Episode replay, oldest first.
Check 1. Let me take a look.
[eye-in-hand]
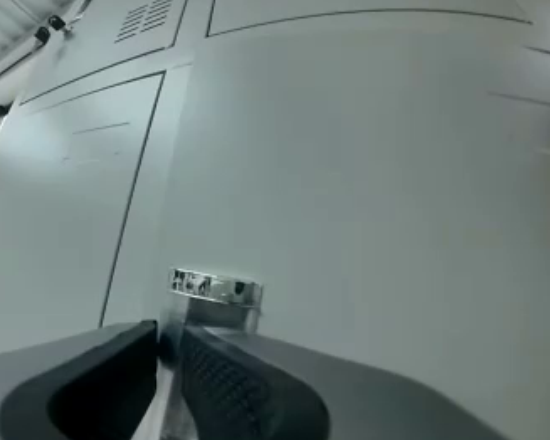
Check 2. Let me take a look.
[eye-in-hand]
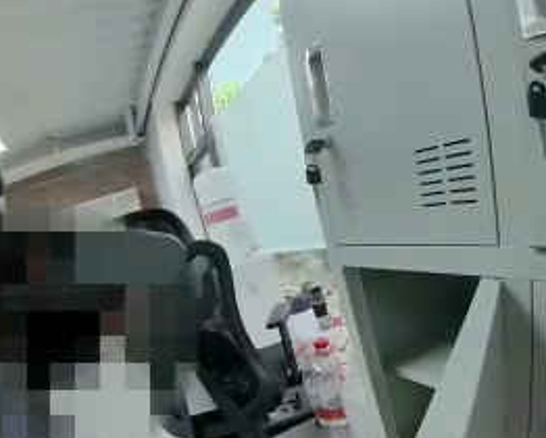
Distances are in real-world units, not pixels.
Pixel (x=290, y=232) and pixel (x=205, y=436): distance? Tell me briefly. Around 1520 mm, point to point.
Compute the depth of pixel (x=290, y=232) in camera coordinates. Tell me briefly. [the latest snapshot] Around 2326 mm.
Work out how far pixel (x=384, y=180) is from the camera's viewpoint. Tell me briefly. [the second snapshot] Approximately 352 mm.
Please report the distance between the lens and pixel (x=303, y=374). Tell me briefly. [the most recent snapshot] About 1267 mm from the camera.
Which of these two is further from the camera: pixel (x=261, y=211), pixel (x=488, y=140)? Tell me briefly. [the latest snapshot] Farther: pixel (x=261, y=211)
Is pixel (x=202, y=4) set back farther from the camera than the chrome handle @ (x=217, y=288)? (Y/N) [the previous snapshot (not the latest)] Y
